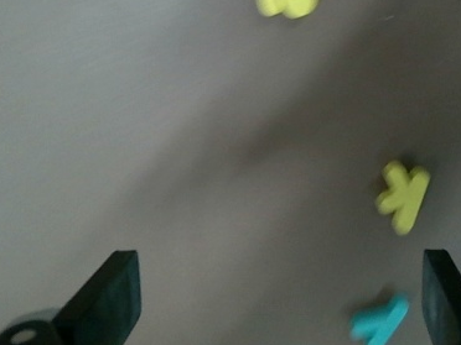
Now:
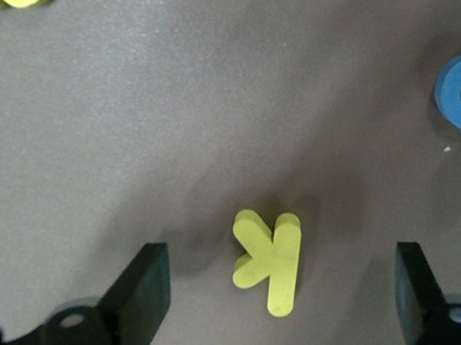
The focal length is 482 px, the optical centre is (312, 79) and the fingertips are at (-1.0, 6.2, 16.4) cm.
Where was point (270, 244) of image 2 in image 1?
[406, 186]
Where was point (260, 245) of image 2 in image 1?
[400, 187]
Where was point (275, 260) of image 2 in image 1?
[407, 197]
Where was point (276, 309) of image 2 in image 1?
[400, 230]
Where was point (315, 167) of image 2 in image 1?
[442, 140]
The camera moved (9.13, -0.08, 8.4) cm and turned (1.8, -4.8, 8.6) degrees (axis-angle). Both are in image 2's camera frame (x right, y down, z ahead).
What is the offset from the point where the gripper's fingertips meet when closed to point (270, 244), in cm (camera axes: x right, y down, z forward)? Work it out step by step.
In image 1: (406, 186)
Lens distortion: small
With the camera's turn undone = (406, 186) rotated by (-1.8, 4.8, -8.6) degrees = (466, 186)
Parallax in x = 466 - 270 = 196 px
Pixels from centre = 466 - 312 = 154 px
Depth = (focal length * move right - pixels from centre * move ahead) / parallax = (482 * 9.13 - 154 * 8.4) / 196 = (4400.66 - 1293.6) / 196 = 3107.06 / 196 = 15.9 cm
Right of the camera = (x - centre x) * depth / focal length = (270 - 312) * 15.9 / 482 = -1.4 cm
Down from the camera = (y - centre y) * depth / focal length = (244 - 79) * 15.9 / 482 = 5.4 cm
From the fingertips = (right, down, depth) - fingertips = (-1.4, 5.4, 15.9) - (-1.0, 6.2, 16.4) = (-0.4, -0.8, -0.5) cm
Between the fingers? yes
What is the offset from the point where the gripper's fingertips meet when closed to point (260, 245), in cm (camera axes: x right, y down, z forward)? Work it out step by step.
In image 1: (400, 187)
Lens distortion: small
With the camera's turn undone = (400, 187) rotated by (-1.8, 4.8, -8.6) degrees = (460, 187)
Parallax in x = 460 - 260 = 200 px
Pixels from centre = 460 - 312 = 148 px
Depth = (focal length * move right - pixels from centre * move ahead) / parallax = (482 * 9.13 - 148 * 8.4) / 200 = (4400.66 - 1243.2) / 200 = 3157.46 / 200 = 15.8 cm
Right of the camera = (x - centre x) * depth / focal length = (260 - 312) * 15.8 / 482 = -1.7 cm
Down from the camera = (y - centre y) * depth / focal length = (245 - 79) * 15.8 / 482 = 5.4 cm
From the fingertips = (right, down, depth) - fingertips = (-1.7, 5.4, 15.8) - (-1.0, 6.2, 16.4) = (-0.7, -0.8, -0.6) cm
Between the fingers? yes
